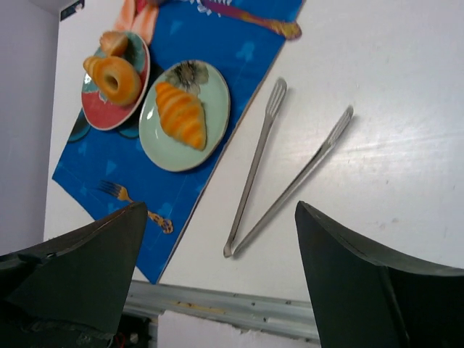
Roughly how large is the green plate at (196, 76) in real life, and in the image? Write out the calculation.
True size ≈ 19.7 cm
Edges: (167, 170), (203, 62)
Size in the image = √((203 − 167)² + (170 − 62)²) = 114 px
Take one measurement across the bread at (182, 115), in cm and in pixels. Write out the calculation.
True size ≈ 7.5 cm
Edges: (159, 118), (203, 114)
Size in the image = √((203 − 159)² + (118 − 114)²) = 44 px
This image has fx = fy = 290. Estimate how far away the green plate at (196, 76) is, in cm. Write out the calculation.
Depth = focal length × true size ÷ size in the image = 290 × 19.7 ÷ 114 = 50.1 cm
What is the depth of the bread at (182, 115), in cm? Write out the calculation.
Depth = focal length × true size ÷ size in the image = 290 × 7.5 ÷ 44 = 49.4 cm
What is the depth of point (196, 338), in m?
0.448
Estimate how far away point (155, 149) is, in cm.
52.3
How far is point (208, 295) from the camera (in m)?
0.455
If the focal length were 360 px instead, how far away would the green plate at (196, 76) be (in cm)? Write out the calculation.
Depth = focal length × true size ÷ size in the image = 360 × 19.7 ÷ 114 = 62.2 cm
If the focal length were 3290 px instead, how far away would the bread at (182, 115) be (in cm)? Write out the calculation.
Depth = focal length × true size ÷ size in the image = 3290 × 7.5 ÷ 44 = 560.8 cm
